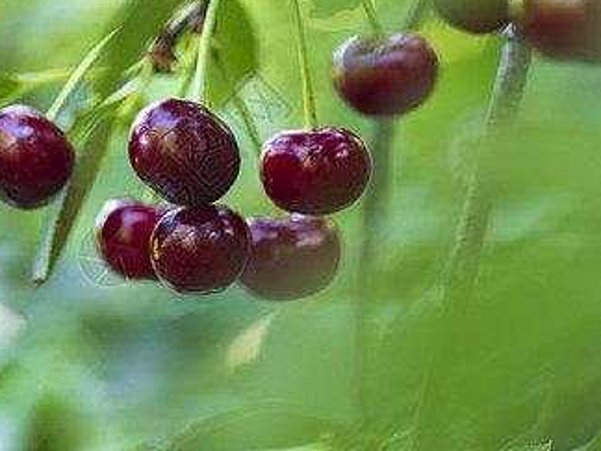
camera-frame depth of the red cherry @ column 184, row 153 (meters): 0.281
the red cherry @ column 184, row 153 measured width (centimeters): 2.0
